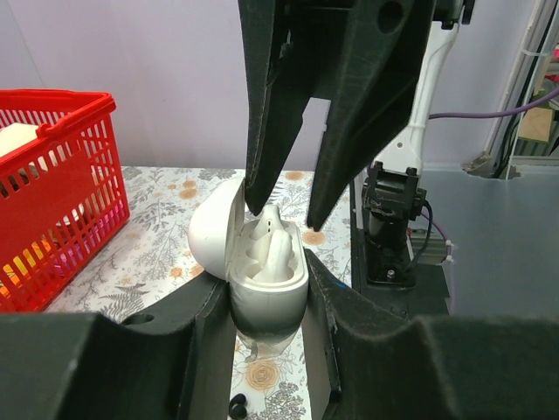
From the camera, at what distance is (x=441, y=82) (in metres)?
0.684

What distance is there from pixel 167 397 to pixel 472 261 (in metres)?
0.595

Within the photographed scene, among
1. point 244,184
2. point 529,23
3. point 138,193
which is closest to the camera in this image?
point 244,184

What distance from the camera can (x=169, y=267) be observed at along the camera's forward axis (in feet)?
1.867

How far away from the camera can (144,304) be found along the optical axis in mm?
509

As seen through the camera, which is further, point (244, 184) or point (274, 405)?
point (274, 405)

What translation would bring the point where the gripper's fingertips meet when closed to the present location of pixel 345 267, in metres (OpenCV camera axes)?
(0.117, 0.068, 0.396)

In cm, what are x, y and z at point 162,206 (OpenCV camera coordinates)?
(-23.1, -1.5, 71.6)

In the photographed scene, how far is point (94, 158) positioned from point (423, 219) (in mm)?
580

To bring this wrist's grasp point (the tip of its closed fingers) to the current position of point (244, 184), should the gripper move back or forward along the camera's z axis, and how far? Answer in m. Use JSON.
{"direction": "back", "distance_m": 0.019}

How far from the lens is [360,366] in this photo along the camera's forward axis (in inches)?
2.04

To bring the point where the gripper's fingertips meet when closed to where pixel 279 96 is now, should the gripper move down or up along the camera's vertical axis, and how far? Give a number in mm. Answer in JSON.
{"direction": "up", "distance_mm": 67}

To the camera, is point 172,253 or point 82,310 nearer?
point 82,310

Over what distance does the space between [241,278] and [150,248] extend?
1.800 ft

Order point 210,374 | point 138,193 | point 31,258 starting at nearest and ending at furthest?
point 210,374 < point 31,258 < point 138,193

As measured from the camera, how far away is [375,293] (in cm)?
50.1

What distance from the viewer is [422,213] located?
25.39 inches

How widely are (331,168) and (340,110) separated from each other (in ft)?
0.070

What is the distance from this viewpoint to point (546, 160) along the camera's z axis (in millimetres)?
746

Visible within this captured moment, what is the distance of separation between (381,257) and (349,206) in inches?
6.17

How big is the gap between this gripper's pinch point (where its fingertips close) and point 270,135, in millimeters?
51

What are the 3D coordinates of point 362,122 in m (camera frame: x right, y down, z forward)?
(0.036, -0.036, 0.136)

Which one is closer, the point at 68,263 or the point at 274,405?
the point at 274,405

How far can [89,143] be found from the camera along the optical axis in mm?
536

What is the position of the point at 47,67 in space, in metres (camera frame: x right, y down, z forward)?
(-0.526, -0.339, 0.791)

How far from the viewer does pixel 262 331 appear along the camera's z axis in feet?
0.323

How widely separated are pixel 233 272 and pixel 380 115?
98 mm
